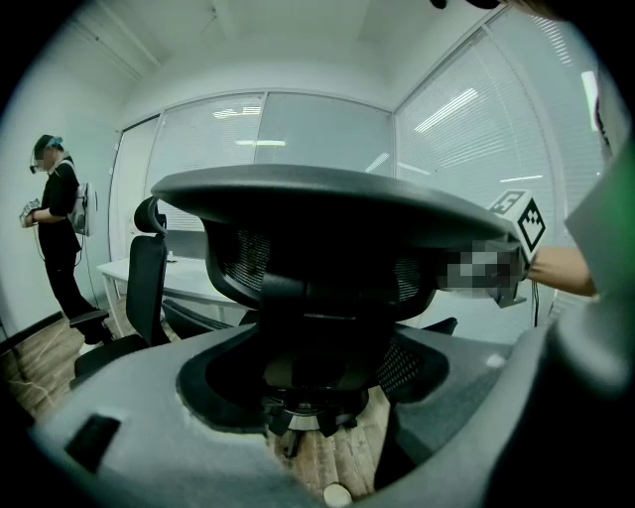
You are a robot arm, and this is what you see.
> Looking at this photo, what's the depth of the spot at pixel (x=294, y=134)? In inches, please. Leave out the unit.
42.6
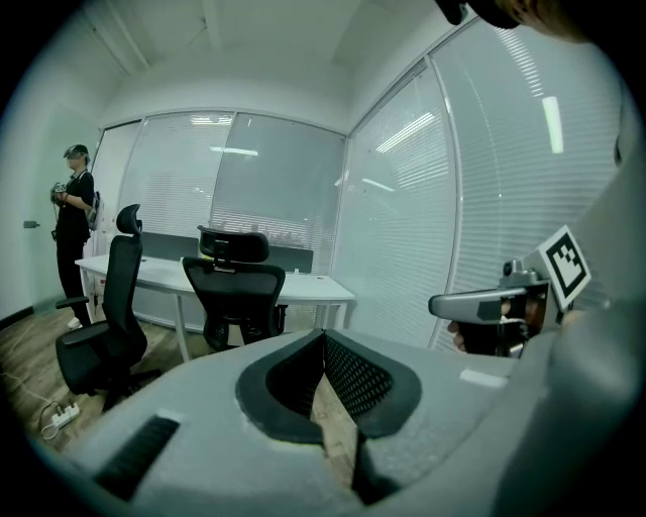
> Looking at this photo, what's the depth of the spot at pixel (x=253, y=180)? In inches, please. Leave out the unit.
51.1
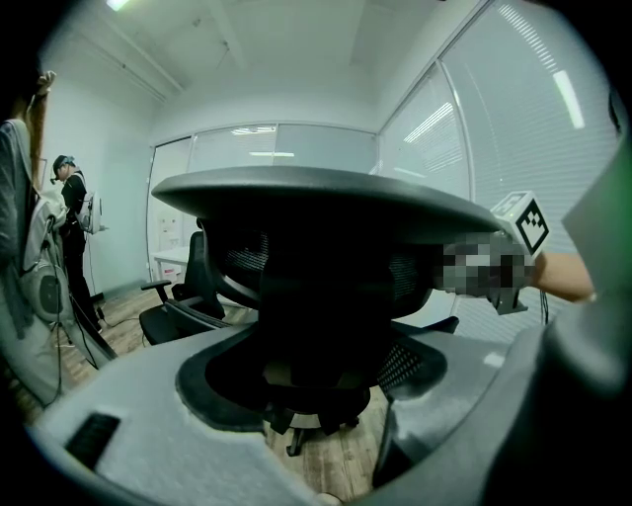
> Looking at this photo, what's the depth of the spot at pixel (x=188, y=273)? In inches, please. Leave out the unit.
39.2
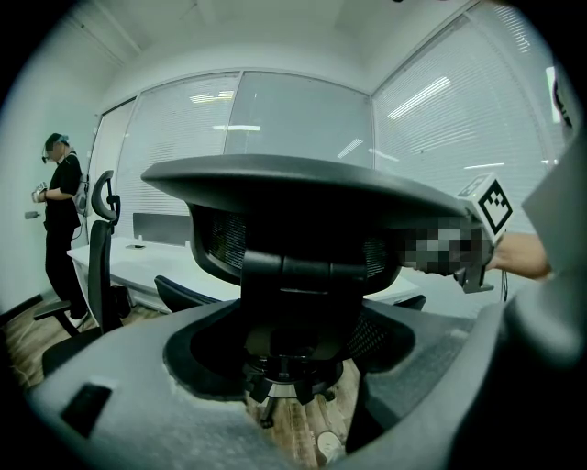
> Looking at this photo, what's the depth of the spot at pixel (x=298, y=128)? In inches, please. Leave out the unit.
37.4
